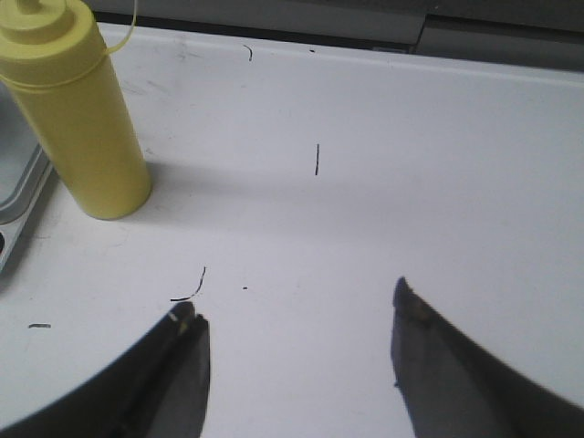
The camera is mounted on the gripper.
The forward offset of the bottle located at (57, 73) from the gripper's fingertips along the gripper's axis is 6.4 in.
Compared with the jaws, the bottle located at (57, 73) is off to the left.
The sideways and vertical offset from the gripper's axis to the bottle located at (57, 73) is 5.2 in left and 2.1 in up.
